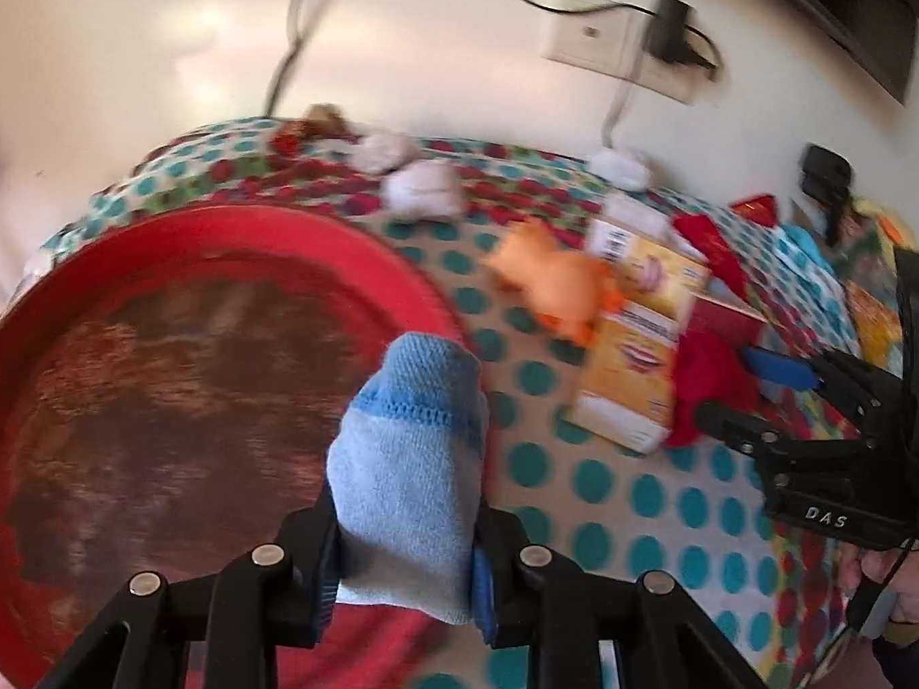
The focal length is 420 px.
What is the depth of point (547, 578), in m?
0.067
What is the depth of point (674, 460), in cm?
19.6
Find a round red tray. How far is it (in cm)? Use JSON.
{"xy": [69, 316], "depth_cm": 23.4}
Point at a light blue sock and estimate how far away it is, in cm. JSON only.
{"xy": [408, 474], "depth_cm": 8.2}
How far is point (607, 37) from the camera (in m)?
0.274
